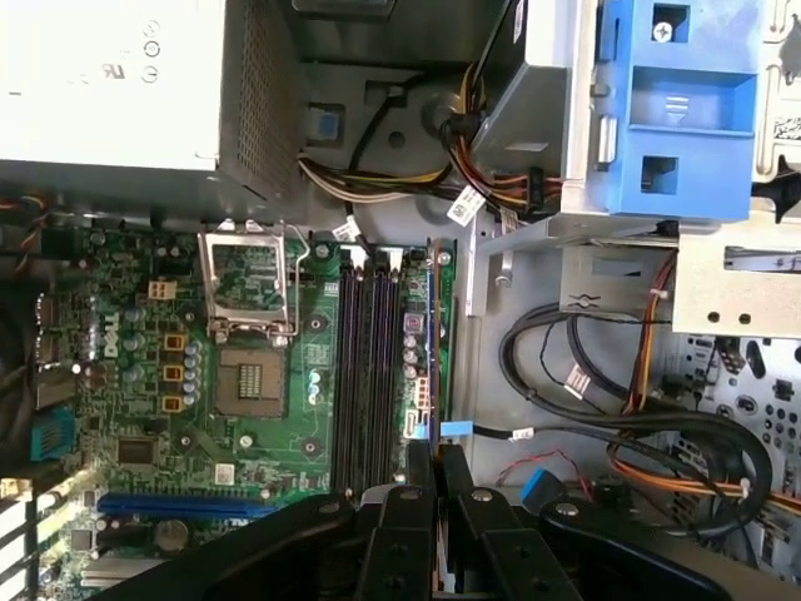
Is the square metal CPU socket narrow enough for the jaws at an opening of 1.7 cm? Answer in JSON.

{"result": false}

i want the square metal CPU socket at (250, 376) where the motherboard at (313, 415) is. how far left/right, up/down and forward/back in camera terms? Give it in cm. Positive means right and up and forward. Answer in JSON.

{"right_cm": 3.7, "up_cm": -2.4, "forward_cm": 0.4}

